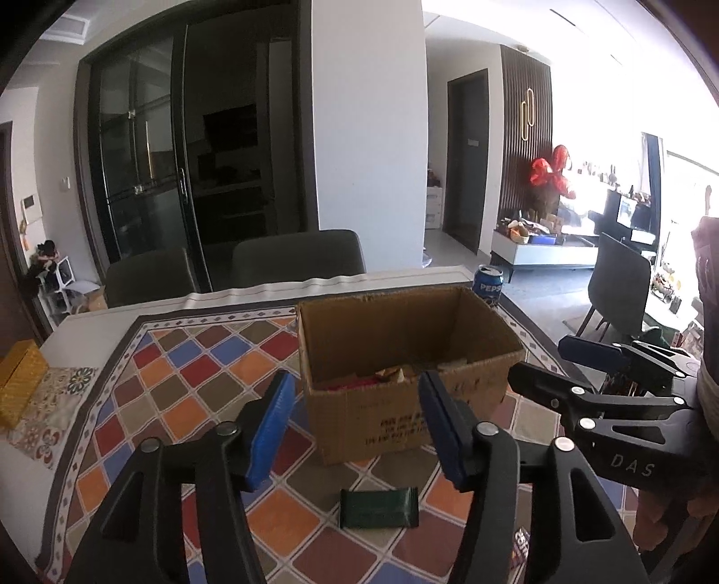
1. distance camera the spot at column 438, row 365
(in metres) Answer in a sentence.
The distance from the camera to the spot at column 438, row 365 is 0.420 m.
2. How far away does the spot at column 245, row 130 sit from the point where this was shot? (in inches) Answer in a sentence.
The spot at column 245, row 130 appears at a camera distance of 102.7 in.
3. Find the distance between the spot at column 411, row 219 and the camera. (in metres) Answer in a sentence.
In camera coordinates, the spot at column 411, row 219 has a depth of 1.483 m.
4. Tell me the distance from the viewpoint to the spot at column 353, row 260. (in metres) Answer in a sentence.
Seen from the camera, the spot at column 353, row 260 lies at a depth of 0.774 m.
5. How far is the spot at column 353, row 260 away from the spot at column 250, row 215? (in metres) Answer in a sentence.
The direct distance between the spot at column 353, row 260 and the spot at column 250, row 215 works out to 2.735 m.
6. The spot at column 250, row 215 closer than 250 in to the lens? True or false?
True
